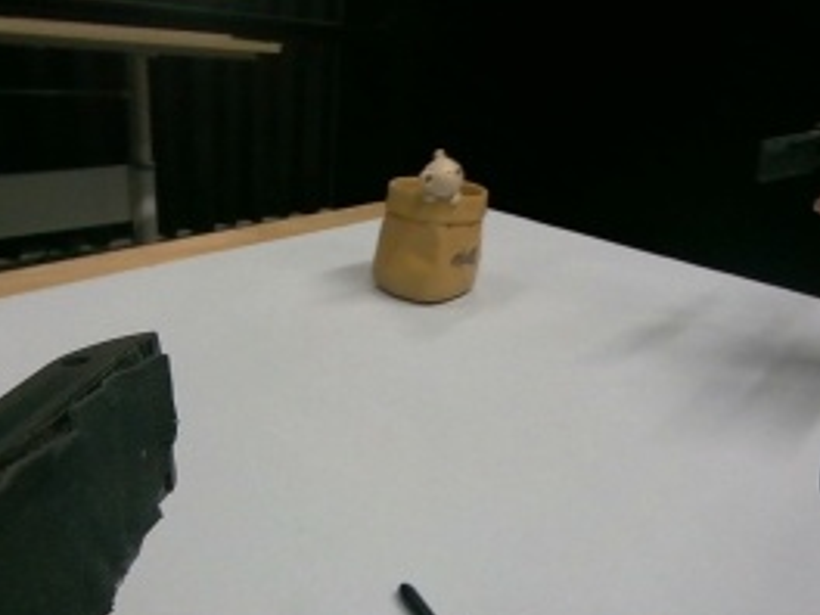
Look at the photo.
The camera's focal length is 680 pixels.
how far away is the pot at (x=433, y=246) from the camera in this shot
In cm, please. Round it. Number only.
48
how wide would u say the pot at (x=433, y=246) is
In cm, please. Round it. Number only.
7
